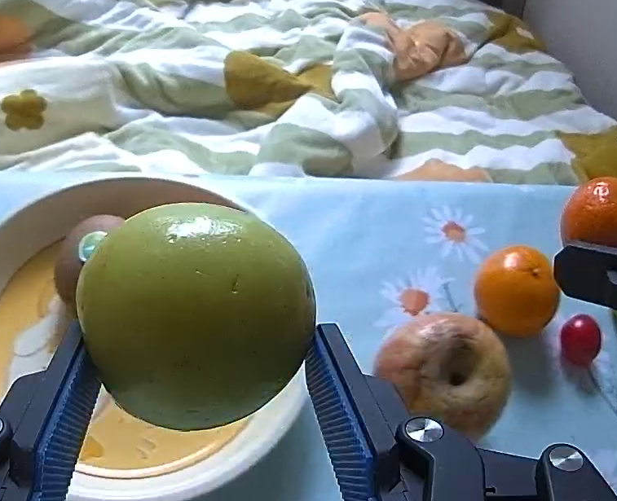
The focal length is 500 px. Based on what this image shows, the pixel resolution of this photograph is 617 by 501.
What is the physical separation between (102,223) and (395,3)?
1.021 m

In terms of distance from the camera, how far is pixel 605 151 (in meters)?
0.664

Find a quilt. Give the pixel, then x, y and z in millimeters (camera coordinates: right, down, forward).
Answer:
[47,81], at (-359, -235, 605)

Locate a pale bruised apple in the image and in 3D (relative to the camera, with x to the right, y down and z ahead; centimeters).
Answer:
(445, 371), at (6.4, 5.5, 22.2)

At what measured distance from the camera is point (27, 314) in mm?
248

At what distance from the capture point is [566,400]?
0.285 m

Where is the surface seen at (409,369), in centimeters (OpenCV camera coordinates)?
(4.7, 5.4, 22.1)

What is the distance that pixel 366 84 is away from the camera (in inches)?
27.47

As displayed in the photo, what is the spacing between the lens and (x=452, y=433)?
8.1 cm

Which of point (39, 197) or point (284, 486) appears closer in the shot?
point (284, 486)

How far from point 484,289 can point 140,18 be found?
0.746 metres

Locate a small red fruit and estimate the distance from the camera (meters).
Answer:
(579, 340), 0.291 meters

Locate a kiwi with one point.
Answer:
(72, 252)

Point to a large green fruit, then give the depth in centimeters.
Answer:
(196,315), 9.1 centimeters

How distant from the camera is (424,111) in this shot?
0.811m

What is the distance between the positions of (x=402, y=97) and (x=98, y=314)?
80.7cm

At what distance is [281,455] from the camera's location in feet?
0.783

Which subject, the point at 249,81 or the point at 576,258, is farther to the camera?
the point at 249,81

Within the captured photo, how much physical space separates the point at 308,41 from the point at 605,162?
0.544 metres

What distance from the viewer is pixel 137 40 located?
0.737 m

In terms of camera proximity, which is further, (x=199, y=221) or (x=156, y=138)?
(x=156, y=138)

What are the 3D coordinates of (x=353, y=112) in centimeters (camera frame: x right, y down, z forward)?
(6.0, -17.1, 61.7)
